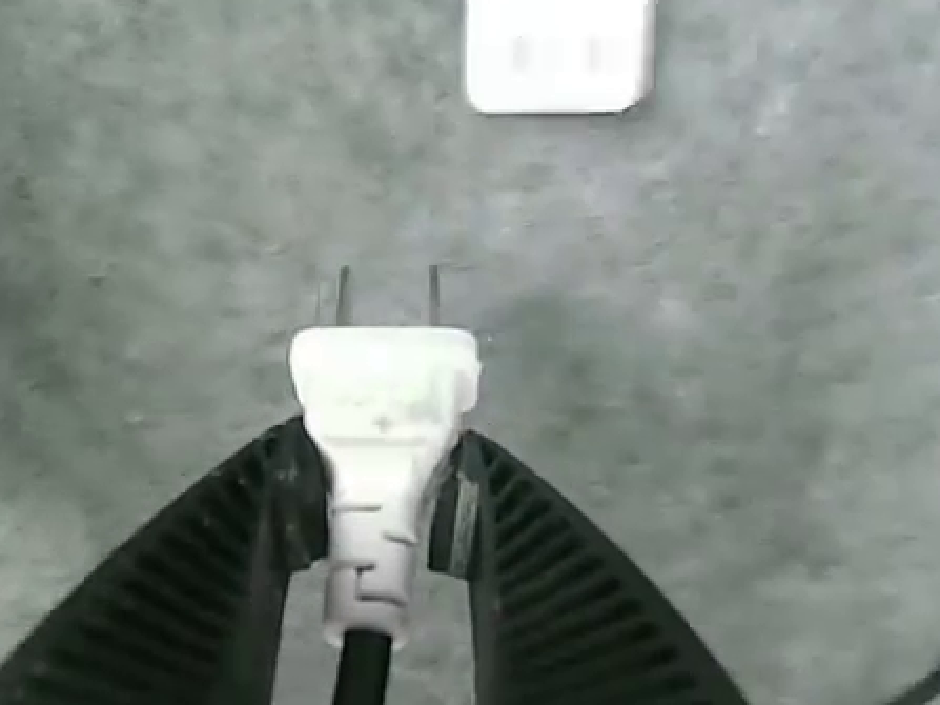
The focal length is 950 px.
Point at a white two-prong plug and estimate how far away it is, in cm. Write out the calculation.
Location: (385, 392)
Endpoints: (384, 327), (384, 632)
Apparent size = 632 - 327 = 305 px
Actual size ~ 3.6 cm
Depth = focal length * actual size / apparent size = 950 * 3.6 / 305 = 11.2 cm
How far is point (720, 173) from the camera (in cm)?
19.2
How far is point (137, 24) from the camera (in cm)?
18.2
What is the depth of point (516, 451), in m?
0.224
